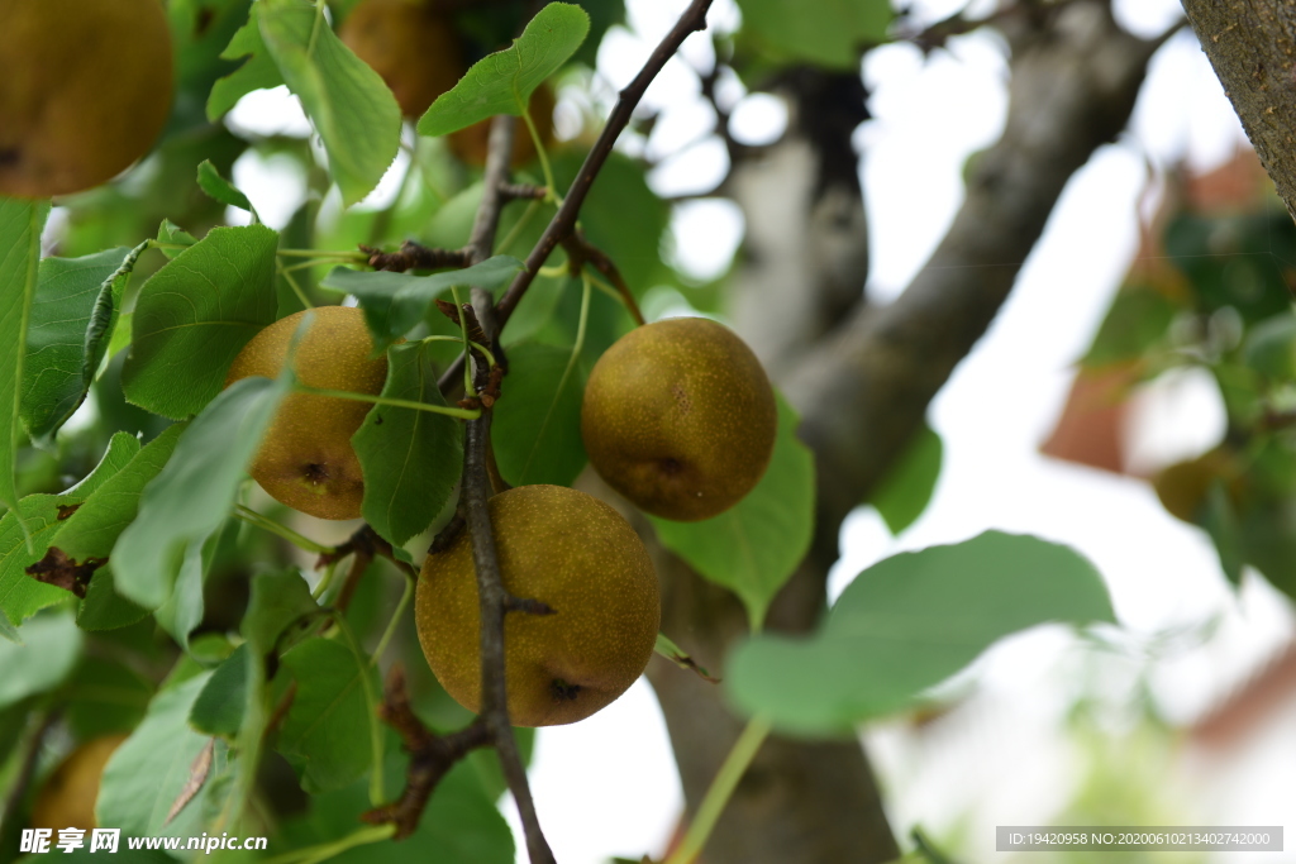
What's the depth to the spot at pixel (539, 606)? 35.4 cm
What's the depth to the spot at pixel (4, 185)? 42.4 cm
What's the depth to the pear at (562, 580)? 36.9 cm
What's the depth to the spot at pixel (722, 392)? 43.8 cm
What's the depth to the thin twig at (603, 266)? 48.2 cm
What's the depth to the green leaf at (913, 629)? 30.0 cm
